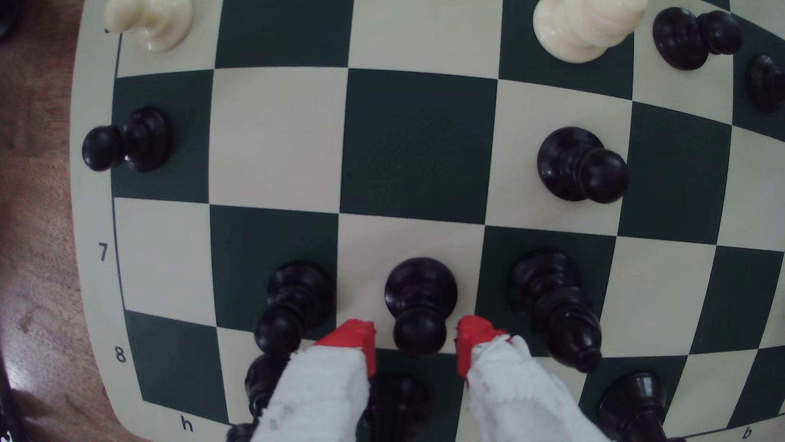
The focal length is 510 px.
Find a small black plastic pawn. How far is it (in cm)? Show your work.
Location: (421, 289)
Edges: (391, 313), (457, 297)
Span in the image = √((457 - 391)² + (313 - 297)²) = 68 px
True span ≈ 1.6 cm
Distance = focal length × true span / span in the image = 510 × 1.6 / 68 = 12.0 cm
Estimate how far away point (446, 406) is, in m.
0.139
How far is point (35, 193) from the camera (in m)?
0.127
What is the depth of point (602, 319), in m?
0.131
